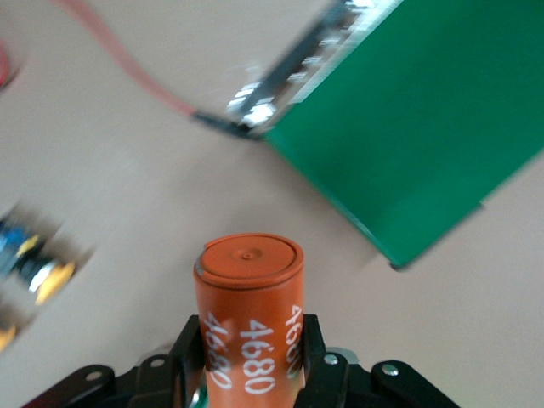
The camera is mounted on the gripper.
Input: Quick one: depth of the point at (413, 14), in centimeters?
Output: 19.7 cm
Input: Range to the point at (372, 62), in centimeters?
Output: 20.5 cm
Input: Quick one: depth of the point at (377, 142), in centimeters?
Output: 22.3 cm
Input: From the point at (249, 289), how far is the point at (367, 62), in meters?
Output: 0.163 m
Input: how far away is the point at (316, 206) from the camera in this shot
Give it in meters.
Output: 0.310 m
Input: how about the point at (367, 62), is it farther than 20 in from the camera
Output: nope
